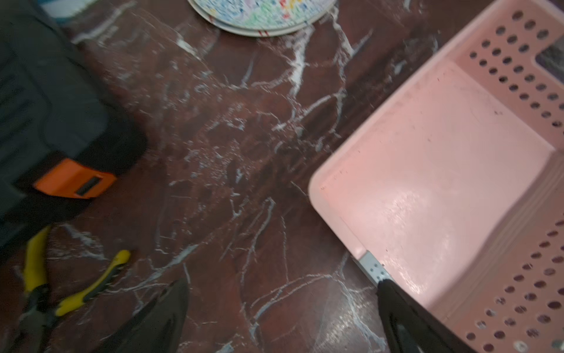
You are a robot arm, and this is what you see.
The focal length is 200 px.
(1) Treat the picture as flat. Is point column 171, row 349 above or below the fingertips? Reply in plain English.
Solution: In the picture, point column 171, row 349 is below the fingertips.
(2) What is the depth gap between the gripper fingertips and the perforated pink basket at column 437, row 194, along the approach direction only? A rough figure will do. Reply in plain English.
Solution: 0.14 m along the approach axis.
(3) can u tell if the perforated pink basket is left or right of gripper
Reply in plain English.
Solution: Should be right.
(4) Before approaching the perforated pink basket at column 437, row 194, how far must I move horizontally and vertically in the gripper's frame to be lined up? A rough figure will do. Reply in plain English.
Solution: You'd move 0.18 m to the right and 0.04 m down.
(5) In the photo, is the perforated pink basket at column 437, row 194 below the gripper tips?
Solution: No.
